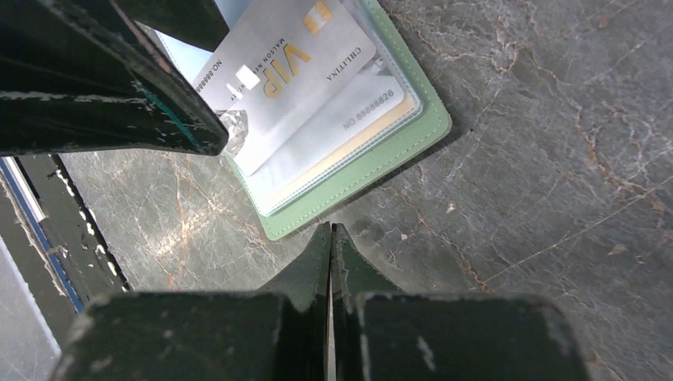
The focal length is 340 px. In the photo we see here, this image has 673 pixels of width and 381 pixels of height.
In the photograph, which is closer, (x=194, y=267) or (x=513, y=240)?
(x=513, y=240)

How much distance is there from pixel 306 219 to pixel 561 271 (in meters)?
0.107

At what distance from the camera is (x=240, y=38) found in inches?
6.08

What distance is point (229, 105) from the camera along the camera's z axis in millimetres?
165

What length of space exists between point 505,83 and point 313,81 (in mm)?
76

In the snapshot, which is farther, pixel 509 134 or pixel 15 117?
pixel 509 134

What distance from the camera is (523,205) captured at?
0.130 m

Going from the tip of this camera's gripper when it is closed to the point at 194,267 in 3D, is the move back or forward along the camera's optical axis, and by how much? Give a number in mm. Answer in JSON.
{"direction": "forward", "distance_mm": 62}

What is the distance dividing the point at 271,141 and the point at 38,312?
29.5 cm

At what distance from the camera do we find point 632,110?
4.42 inches

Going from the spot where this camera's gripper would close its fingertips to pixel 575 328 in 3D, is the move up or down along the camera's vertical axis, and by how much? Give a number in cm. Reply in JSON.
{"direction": "down", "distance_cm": 3.5}

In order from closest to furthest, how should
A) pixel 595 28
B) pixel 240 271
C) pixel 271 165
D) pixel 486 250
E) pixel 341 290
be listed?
pixel 341 290
pixel 595 28
pixel 486 250
pixel 271 165
pixel 240 271

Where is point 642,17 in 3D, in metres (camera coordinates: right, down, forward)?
(0.097, -0.055, 0.108)

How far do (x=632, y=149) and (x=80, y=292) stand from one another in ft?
1.154

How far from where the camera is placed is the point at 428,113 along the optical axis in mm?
133

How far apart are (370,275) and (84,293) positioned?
0.280m

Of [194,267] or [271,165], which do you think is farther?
[194,267]

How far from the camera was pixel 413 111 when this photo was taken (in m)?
0.133

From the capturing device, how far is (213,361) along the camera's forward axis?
3.0 centimetres

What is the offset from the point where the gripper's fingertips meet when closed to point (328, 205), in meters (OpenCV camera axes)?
(-0.001, -0.010, 0.008)

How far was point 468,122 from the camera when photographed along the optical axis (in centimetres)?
13.4

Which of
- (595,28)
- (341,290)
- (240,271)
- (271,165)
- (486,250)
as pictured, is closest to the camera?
(341,290)

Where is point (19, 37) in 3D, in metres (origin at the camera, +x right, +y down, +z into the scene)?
(-0.072, -0.035, 0.078)

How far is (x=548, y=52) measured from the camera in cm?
11.9

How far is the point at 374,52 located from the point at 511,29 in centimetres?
5.0

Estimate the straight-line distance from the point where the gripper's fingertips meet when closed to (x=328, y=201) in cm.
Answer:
1.5

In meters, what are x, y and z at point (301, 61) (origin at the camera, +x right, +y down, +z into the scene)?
(-0.014, -0.056, 0.147)
